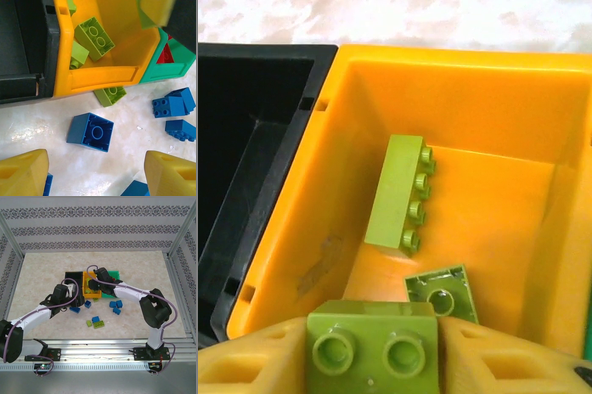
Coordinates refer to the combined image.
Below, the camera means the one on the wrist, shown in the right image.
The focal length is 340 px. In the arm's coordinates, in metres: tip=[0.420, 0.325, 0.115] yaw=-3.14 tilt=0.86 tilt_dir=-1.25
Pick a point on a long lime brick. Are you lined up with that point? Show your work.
Long lime brick: at (400, 191)
Spot straight below the gripper: (375, 333)
Error right in the picture ≈ -0.009 m, ignoring height (the point only appears right of the landing spot because of the viewpoint)
Error up in the picture ≈ 0.071 m
Picture right, in the arm's axes = (cos(yaw), sin(yaw)) = (cos(-3.14), sin(-3.14)) = (-1.000, -0.002)
Picture up, in the arm's axes = (-sin(yaw), cos(yaw)) = (0.002, -1.000)
Move = error right * picture right + error up * picture up = -0.009 * (-1.000, -0.002) + 0.071 * (0.002, -1.000) = (0.009, -0.071) m
Goal = tip + move = (0.420, 0.325) + (0.009, -0.071) = (0.429, 0.254) m
Distance to move = sqrt(0.009^2 + (-0.071)^2) = 0.072 m
Lined up (within 0.02 m)? 0.072 >= 0.02, so no
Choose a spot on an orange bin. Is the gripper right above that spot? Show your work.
Orange bin: at (466, 85)
Spot straight below the gripper: (375, 333)
Error right in the picture ≈ 0.032 m
Error up in the picture ≈ 0.102 m
Picture right, in the arm's axes = (cos(yaw), sin(yaw)) = (cos(-3.14), sin(-3.14)) = (-1.000, -0.002)
Picture up, in the arm's axes = (-sin(yaw), cos(yaw)) = (0.002, -1.000)
Move = error right * picture right + error up * picture up = 0.032 * (-1.000, -0.002) + 0.102 * (0.002, -1.000) = (-0.032, -0.102) m
Goal = tip + move = (0.420, 0.325) + (-0.032, -0.102) = (0.388, 0.223) m
Distance to move = sqrt((-0.032)^2 + (-0.102)^2) = 0.107 m
Lined up (within 0.02 m)? 0.107 >= 0.02, so no
